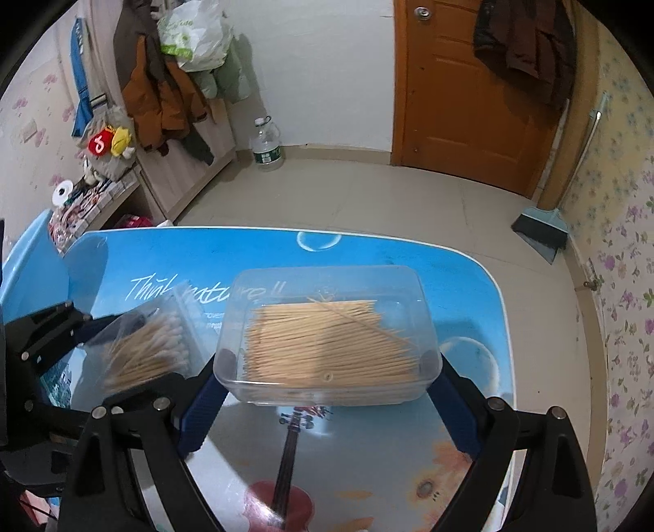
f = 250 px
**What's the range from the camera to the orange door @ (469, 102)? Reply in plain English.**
Close to 32.8 in.

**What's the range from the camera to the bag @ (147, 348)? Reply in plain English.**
Close to 5.1 in.

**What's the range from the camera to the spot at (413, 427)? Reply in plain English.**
Close to 4.3 in.

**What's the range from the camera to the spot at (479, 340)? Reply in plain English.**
Close to 5.3 in.

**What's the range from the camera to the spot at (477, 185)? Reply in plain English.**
Close to 45.6 in.

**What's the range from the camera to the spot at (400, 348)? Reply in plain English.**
Close to 4.2 in.

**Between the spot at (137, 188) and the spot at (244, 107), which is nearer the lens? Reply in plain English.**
That's the spot at (137, 188).

